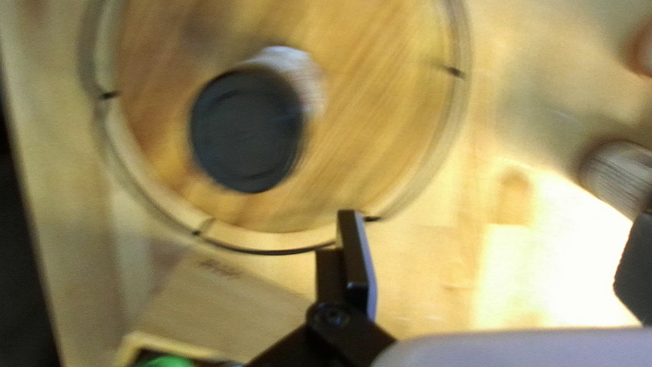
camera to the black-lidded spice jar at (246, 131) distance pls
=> roughly 20.2 cm
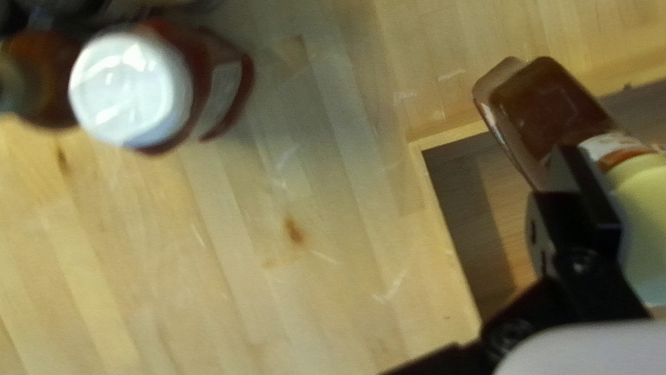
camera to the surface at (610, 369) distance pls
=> roughly 8.1 cm
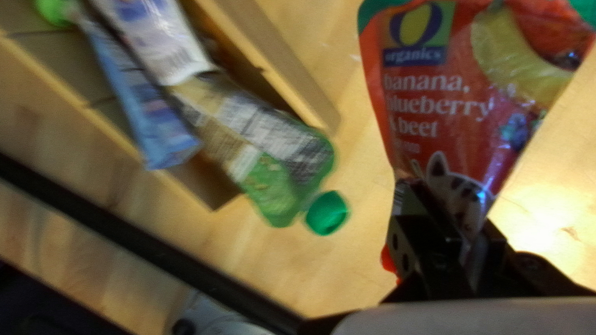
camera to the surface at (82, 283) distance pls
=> roughly 47.4 cm
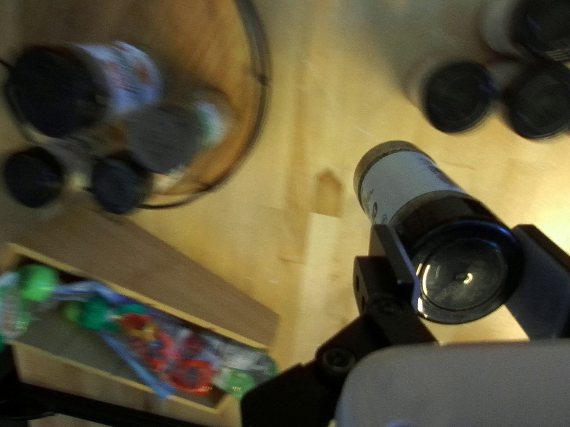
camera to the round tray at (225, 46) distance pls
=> roughly 35.2 cm
